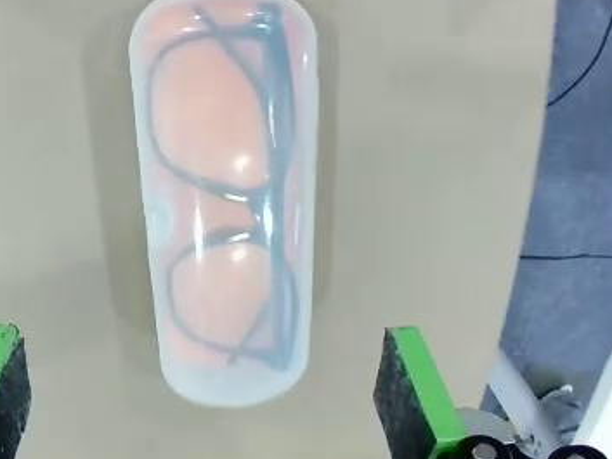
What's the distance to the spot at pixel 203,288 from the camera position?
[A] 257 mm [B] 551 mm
[A] 257 mm
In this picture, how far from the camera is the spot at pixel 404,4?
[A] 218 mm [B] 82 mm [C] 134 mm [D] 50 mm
[A] 218 mm
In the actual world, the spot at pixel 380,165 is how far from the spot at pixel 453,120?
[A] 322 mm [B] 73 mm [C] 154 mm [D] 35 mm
[D] 35 mm
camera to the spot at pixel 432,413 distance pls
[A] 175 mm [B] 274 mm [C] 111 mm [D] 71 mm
[C] 111 mm
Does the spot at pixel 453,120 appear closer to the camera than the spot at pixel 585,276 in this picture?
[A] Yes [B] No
[A] Yes
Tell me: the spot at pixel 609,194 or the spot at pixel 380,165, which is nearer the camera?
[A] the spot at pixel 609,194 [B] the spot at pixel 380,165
[B] the spot at pixel 380,165
